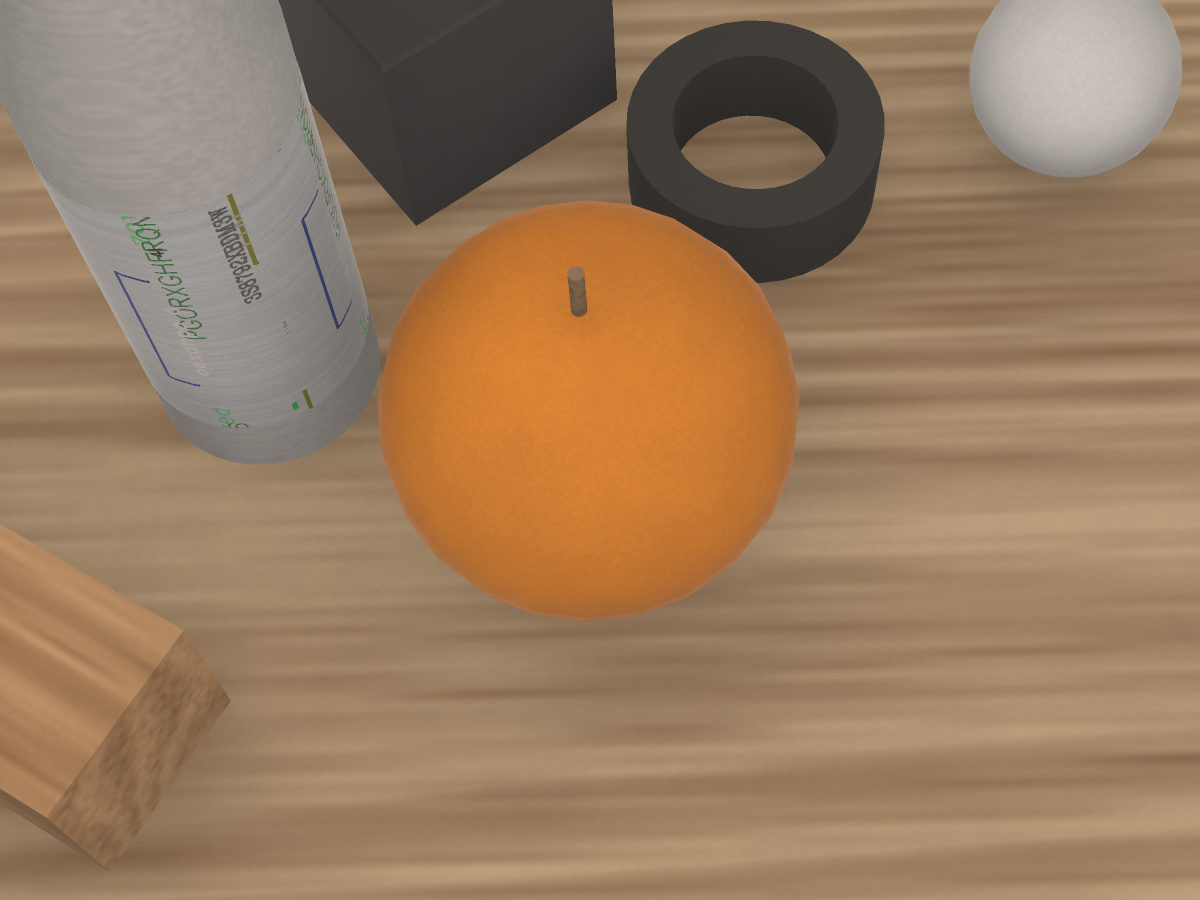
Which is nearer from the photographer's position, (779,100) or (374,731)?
(374,731)

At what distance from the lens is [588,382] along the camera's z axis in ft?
0.88

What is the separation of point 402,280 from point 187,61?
112 millimetres

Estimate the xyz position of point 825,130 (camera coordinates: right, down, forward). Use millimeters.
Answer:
(45, -64, 356)

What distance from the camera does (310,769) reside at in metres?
0.31

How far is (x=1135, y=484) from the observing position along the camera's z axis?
326mm

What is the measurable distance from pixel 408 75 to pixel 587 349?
80 millimetres

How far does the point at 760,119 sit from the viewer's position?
367 millimetres

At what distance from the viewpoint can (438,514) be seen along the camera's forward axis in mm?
280

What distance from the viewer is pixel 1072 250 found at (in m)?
0.35

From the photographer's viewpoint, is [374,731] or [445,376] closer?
[445,376]

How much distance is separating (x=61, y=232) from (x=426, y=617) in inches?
4.54

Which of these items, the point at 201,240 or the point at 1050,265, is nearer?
the point at 201,240

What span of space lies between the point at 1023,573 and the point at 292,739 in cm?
13.3

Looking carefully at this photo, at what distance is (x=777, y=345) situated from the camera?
286 mm

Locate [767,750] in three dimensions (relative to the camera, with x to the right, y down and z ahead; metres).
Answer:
(0.029, 0.052, 0.305)

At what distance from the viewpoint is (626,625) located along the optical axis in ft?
1.04
